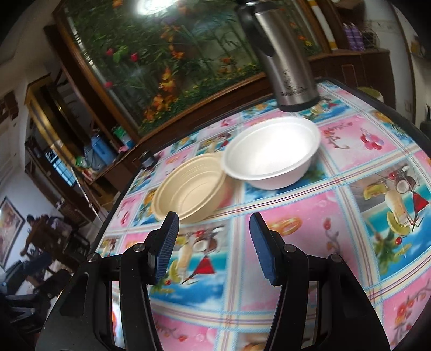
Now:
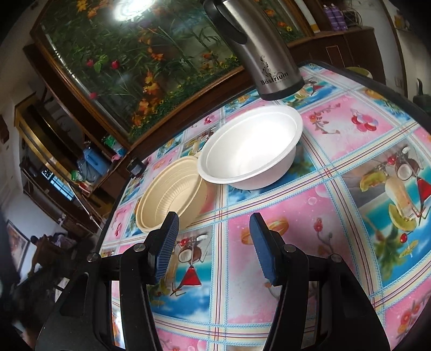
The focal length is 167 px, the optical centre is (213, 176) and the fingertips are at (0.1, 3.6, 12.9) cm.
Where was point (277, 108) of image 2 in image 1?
[296, 119]
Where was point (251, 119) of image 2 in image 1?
[271, 127]
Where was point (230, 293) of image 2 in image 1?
[245, 282]
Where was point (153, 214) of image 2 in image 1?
[168, 205]
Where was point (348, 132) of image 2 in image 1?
[356, 148]
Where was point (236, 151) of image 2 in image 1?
[256, 153]
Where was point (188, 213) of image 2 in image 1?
[207, 207]
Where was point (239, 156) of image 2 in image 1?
[260, 158]
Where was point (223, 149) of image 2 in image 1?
[244, 151]
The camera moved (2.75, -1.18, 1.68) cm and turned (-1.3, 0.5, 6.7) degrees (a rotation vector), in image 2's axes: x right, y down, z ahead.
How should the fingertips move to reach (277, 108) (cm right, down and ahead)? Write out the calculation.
In image 1: (296, 119)
Lens distortion: too large to triangulate
Depth ≈ 20.5 cm
Right of the camera ≈ 8.9 cm
Down from the camera ≈ -9.5 cm
Offset = (right, down, depth) - fingertips = (8.9, -9.5, 20.5) - (0.1, 3.6, 12.9) = (8.8, -13.1, 7.6) cm
Would the fingertips close on that exact spot? no
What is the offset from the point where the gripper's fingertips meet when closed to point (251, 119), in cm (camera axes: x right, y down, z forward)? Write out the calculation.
In image 1: (271, 127)
Lens distortion: too large to triangulate
Depth ≈ 24.4 cm
Right of the camera ≈ 5.9 cm
Down from the camera ≈ -8.8 cm
Offset = (right, down, depth) - fingertips = (5.9, -8.8, 24.4) - (0.1, 3.6, 12.9) = (5.8, -12.4, 11.5) cm
Would the fingertips close on that exact spot? no
